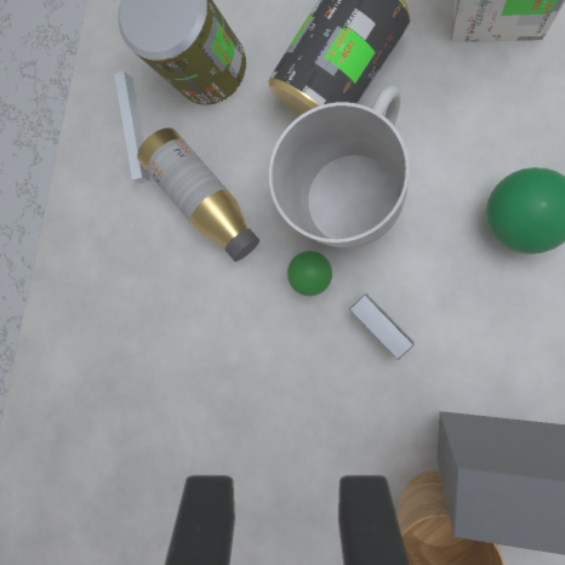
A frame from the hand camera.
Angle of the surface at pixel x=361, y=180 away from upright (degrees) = 90
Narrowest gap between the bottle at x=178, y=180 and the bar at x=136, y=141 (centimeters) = 0.5
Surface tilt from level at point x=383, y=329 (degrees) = 0
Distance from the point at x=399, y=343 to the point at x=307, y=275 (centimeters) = 9.5
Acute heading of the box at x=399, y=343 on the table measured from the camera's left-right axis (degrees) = 46
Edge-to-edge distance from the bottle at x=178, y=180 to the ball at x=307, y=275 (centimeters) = 3.5
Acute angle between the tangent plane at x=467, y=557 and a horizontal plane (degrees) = 86
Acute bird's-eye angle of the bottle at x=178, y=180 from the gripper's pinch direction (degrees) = 49
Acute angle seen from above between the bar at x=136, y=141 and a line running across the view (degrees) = 79
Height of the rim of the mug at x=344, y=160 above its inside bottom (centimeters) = 11.4
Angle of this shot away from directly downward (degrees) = 13
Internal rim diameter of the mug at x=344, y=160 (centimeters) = 9.1
